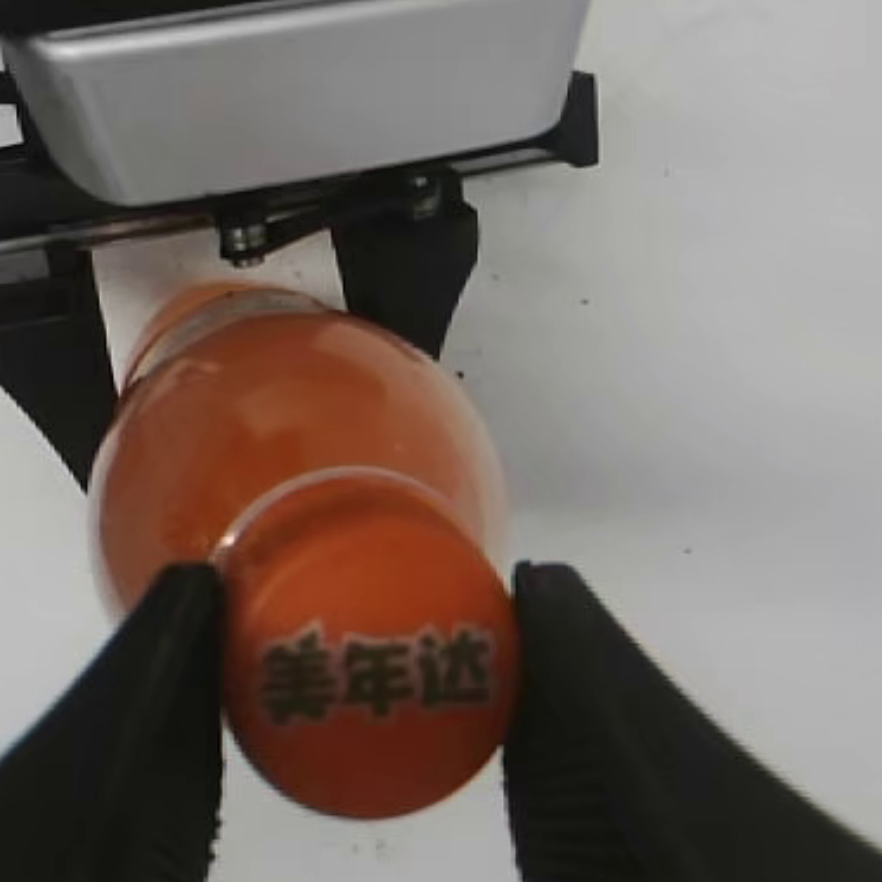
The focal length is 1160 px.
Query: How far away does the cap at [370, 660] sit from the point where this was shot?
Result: 4.2 inches
